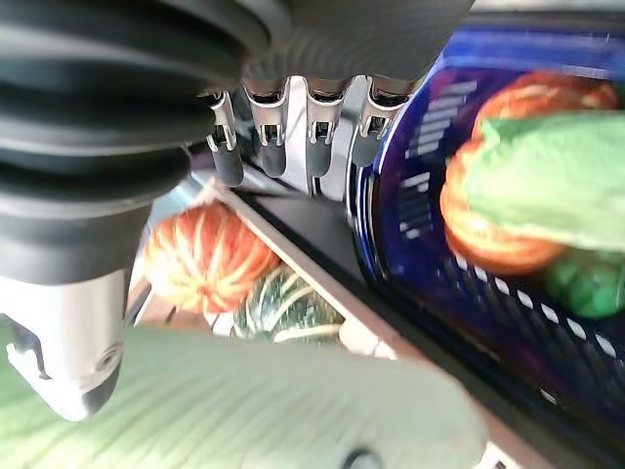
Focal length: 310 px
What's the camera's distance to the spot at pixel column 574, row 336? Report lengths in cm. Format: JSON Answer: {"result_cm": 35.7}
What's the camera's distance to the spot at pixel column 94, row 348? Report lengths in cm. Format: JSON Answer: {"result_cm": 7.1}
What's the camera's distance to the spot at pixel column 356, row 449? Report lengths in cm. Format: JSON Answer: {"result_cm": 9.2}
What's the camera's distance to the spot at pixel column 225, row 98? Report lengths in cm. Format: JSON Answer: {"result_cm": 10.5}
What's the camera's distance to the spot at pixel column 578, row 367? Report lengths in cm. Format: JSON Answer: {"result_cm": 34.0}
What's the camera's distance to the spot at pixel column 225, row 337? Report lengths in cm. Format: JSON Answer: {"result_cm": 11.5}
